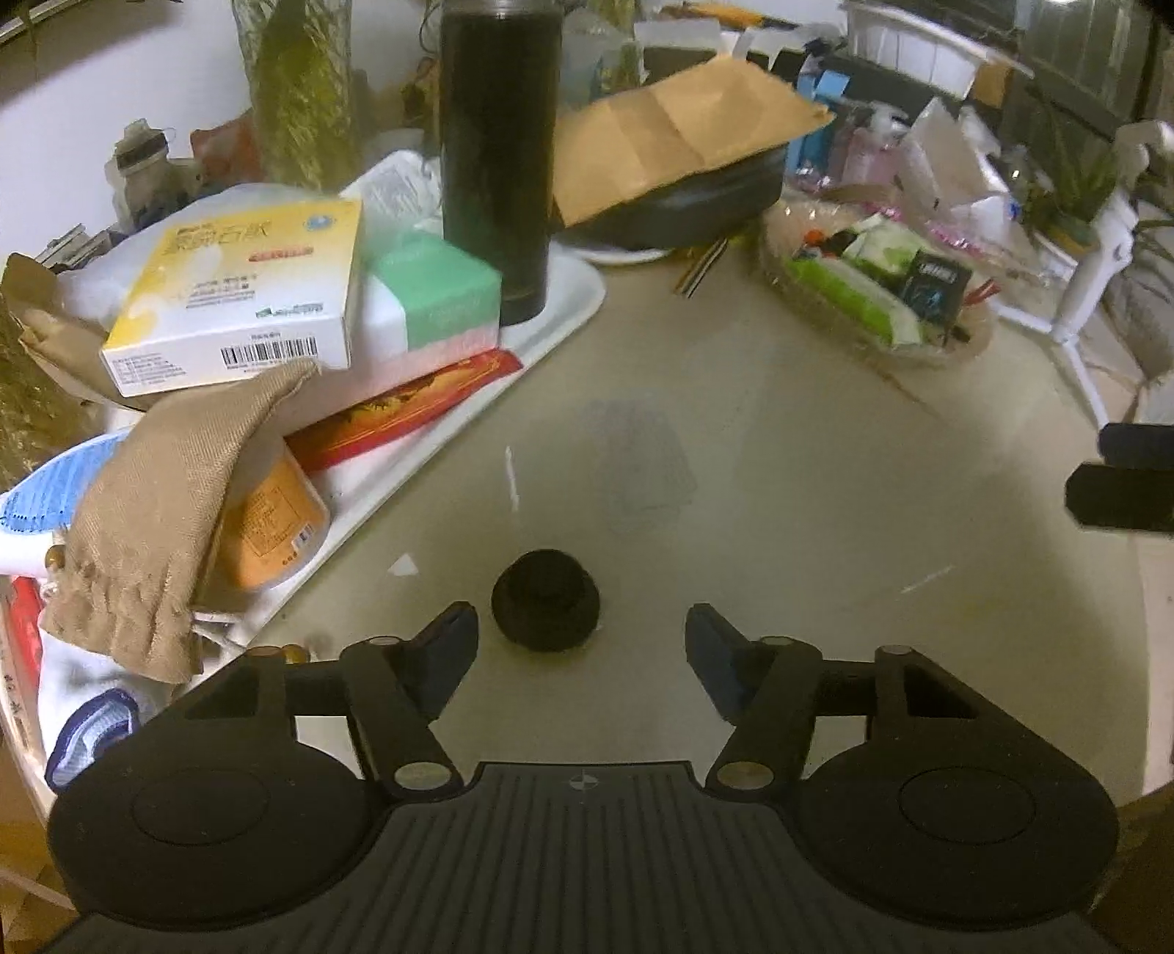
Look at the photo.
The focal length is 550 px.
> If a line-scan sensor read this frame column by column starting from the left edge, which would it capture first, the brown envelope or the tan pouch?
The tan pouch.
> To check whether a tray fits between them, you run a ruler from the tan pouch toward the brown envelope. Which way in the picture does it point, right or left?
Right.
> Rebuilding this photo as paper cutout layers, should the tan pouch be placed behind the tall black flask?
No.
